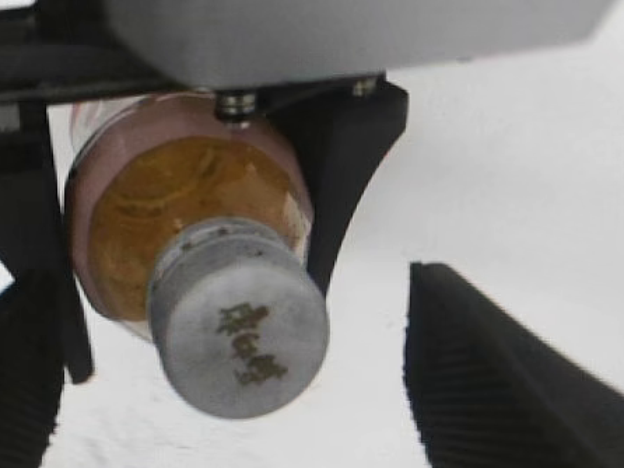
Operator: Edge to edge, how wide is the grey cap at (235, 307), in cm? Number only.
Robot: 2.8
Operator: Estimate the camera's range to the grey cap at (235, 307). Report lengths in cm. Number only.
Robot: 11.2
